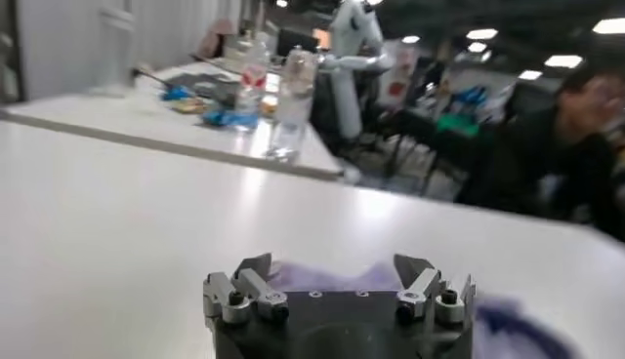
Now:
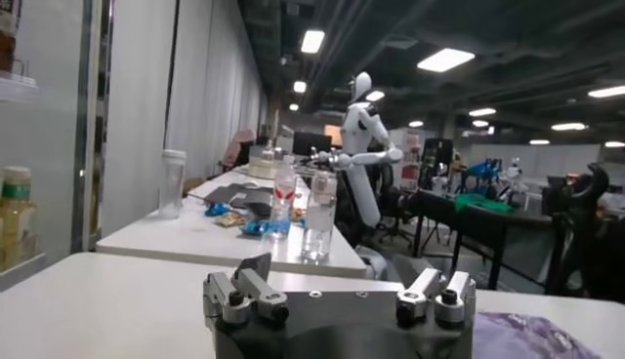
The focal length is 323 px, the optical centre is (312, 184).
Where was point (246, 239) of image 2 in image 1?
[206, 128]
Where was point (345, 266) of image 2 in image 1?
[317, 167]
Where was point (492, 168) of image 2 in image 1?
[479, 95]
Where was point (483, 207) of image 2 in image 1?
[464, 131]
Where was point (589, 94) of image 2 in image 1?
[595, 27]
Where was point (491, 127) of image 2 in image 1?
[487, 52]
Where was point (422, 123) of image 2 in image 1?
[417, 38]
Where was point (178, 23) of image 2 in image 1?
out of view
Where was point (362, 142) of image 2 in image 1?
[352, 45]
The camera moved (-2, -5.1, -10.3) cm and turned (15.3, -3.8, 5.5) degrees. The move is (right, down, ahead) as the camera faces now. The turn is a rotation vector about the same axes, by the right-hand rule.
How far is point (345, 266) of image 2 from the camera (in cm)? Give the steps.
Match in image 1: (317, 167)
Lens distortion: small
Without the rotation = (317, 167) rotated by (-15.3, 3.8, -5.5) degrees = (341, 253)
Disparity in y = 253 - 266 = -13 px
Pixels from centre = 253 - 184 = 69 px
Depth = (focal length * move down - pixels from centre * move ahead) / disparity = (323 * (-5.1) - 69 * (-10.3)) / (-13) = (-1647.3 - (-710.7)) / (-13) = -936.6 / (-13) = 72.0 cm
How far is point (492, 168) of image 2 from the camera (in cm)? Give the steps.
Match in image 1: (479, 95)
Lens distortion: small
Without the rotation = (479, 95) rotated by (-15.3, 3.8, -5.5) degrees = (494, 165)
Disparity in y = 165 - 168 = -3 px, too small to triangulate
Estimated depth ≈ 621.0 cm
